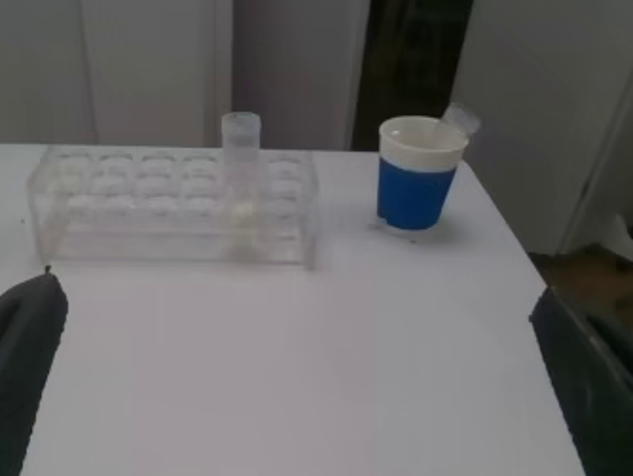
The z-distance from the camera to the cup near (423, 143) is 568 millimetres.
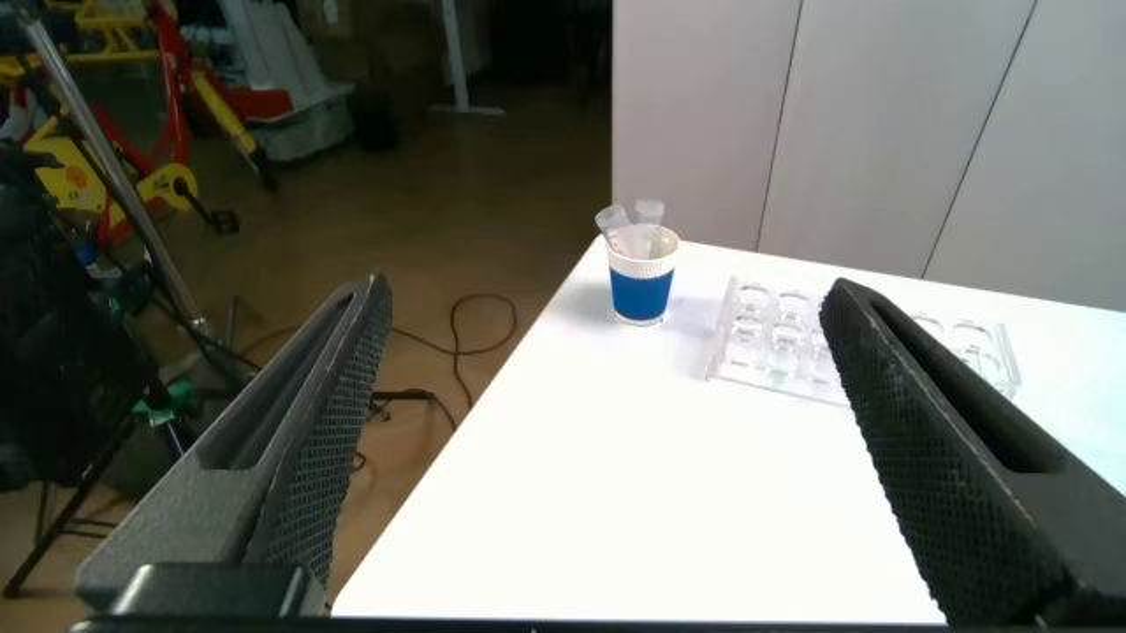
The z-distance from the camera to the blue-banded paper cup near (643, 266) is 575 millimetres.
